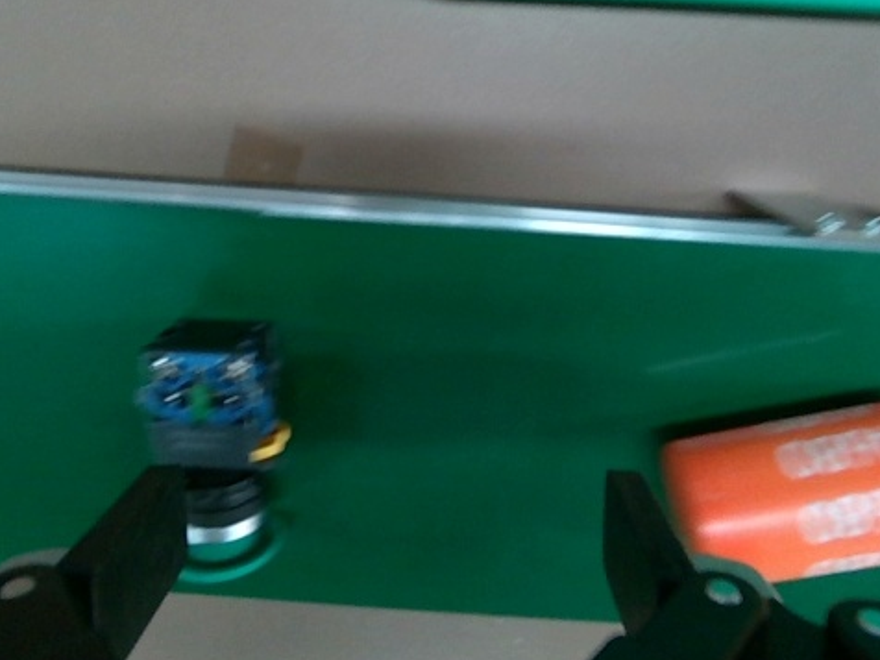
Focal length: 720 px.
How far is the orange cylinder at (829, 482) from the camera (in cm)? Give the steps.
True size ~ 4.9 cm
Edge pixels: (818, 412), (844, 572)
Size in the image = sqrt((844 - 818)**2 + (572 - 412)**2) = 162 px
Distance from the camera = focal length * true size / size in the image = 720 * 4.9 / 162 = 21.8 cm
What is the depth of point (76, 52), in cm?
28.1
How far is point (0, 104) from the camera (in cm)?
28.7
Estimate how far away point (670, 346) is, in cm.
23.2
